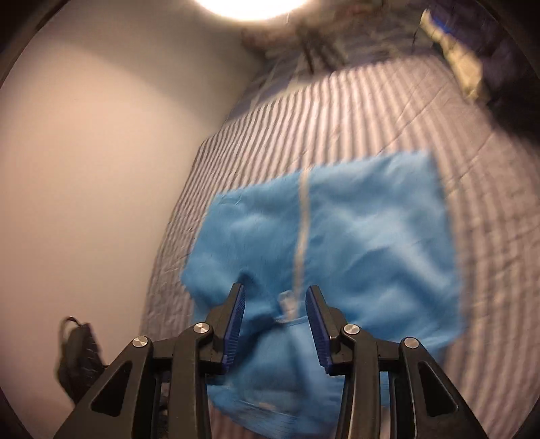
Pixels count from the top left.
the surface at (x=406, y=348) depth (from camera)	5.6 centimeters
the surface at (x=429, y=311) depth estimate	11.8 centimeters
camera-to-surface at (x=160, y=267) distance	43.1 centimeters
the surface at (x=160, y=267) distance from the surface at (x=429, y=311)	49.3 centimeters
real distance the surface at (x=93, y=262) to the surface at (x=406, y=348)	58.1 centimeters
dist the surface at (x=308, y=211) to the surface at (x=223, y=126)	51.0 centimeters
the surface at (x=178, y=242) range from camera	42.2 centimeters
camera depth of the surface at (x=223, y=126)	59.1 centimeters
